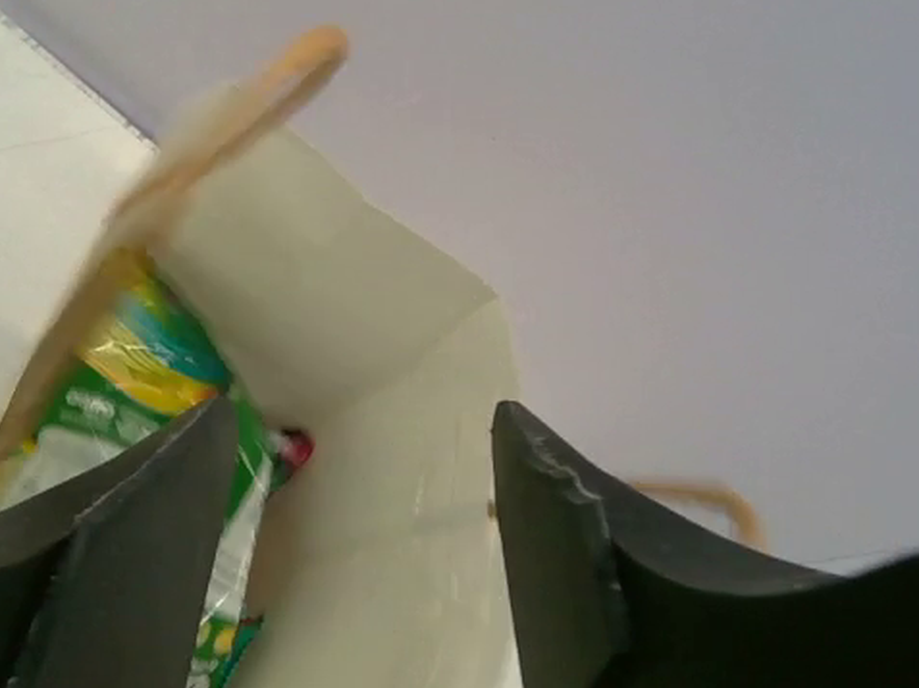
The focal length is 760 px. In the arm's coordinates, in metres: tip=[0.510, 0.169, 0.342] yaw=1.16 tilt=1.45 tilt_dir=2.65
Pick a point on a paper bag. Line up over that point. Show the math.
Paper bag: at (357, 332)
Going straight down, the gripper lands at: (40, 632)
Offset right in the image ≈ 0.064 m
Offset up in the image ≈ 0.099 m
Image right, in the arm's axes = (cos(yaw), sin(yaw)) = (cos(1.16), sin(1.16)) = (0.399, 0.917)
Image up, in the arm's axes = (-sin(yaw), cos(yaw)) = (-0.917, 0.399)
Move = offset right × image right + offset up × image up = 0.064 × (0.399, 0.917) + 0.099 × (-0.917, 0.399) = (-0.065, 0.098) m
Target = tip + move = (0.510, 0.169) + (-0.065, 0.098) = (0.445, 0.267) m
Distance to move = √((-0.065)² + 0.098²) = 0.118 m
Lined up to begin with (within 0.02 m)? 0.118 ≥ 0.02, so no
